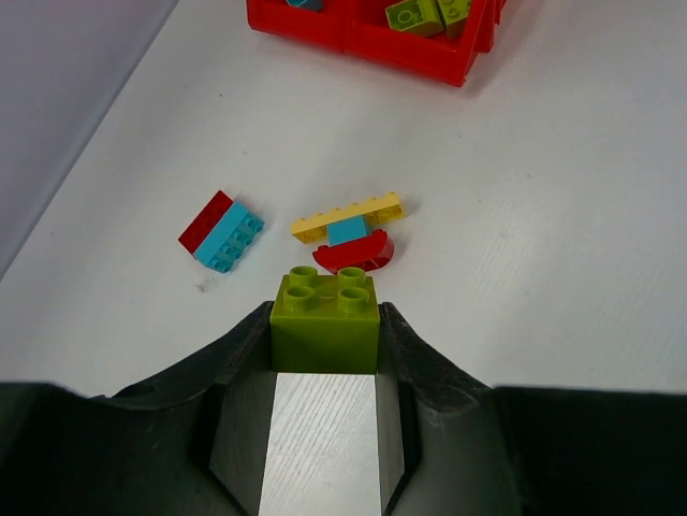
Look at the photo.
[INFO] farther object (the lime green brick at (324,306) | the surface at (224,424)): the lime green brick at (324,306)
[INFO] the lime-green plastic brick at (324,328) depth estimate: 12.0 cm
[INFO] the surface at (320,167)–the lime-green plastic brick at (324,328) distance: 30.0 cm
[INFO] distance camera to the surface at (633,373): 28.2 cm
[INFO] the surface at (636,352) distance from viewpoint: 28.5 cm
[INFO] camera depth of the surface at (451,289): 33.3 cm
